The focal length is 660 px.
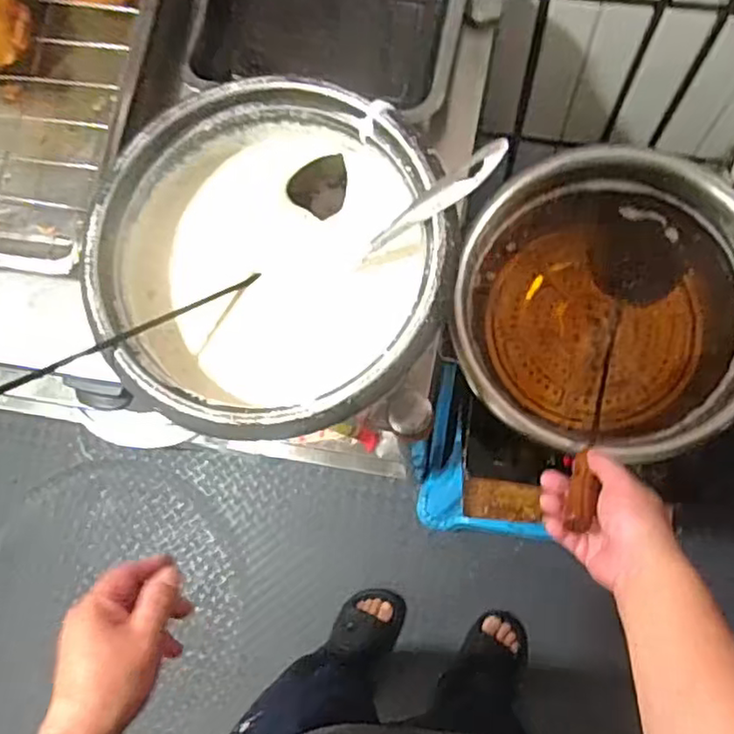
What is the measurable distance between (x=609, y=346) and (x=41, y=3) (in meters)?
0.710

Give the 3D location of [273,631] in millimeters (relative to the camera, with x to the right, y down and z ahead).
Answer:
(-190, 540, 1276)

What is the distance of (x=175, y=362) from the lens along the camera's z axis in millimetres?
537

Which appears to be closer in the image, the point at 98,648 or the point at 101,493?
the point at 98,648

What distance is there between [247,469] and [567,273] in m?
0.795

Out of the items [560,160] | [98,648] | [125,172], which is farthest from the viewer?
[560,160]

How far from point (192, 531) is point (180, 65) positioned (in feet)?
3.072

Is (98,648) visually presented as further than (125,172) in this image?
No

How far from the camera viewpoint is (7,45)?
674 millimetres

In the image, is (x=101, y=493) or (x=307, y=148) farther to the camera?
(x=101, y=493)

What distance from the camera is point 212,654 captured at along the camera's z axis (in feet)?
4.173

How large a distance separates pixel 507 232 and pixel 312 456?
704 mm

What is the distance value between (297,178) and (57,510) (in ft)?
3.568

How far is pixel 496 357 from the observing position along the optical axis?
79.0 cm

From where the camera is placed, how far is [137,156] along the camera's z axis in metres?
0.519

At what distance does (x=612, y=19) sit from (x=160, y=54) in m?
0.464

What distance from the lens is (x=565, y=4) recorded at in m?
0.721

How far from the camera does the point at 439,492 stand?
1.198 m

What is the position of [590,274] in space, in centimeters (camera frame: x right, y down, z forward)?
(26.0, -10.2, 78.1)

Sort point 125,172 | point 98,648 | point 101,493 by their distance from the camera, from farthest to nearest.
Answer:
point 101,493 > point 125,172 > point 98,648

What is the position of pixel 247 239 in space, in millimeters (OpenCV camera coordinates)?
(-100, -102, 564)

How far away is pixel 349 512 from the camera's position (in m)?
1.305

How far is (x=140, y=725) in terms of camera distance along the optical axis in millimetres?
1215
